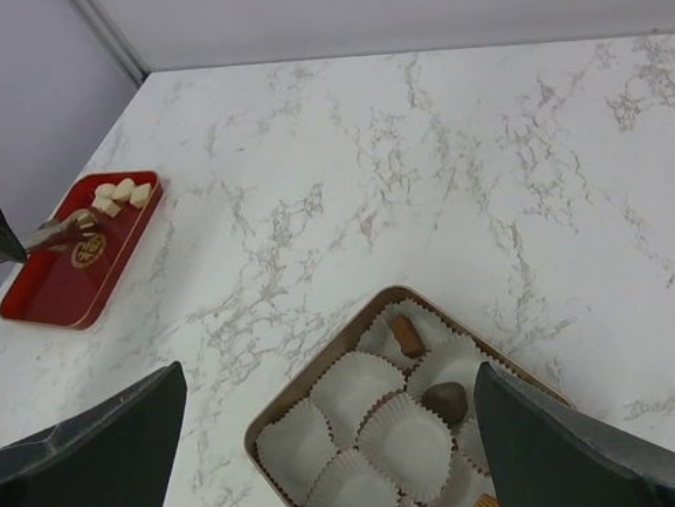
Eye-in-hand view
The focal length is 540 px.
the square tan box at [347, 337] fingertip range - 295 millimeters
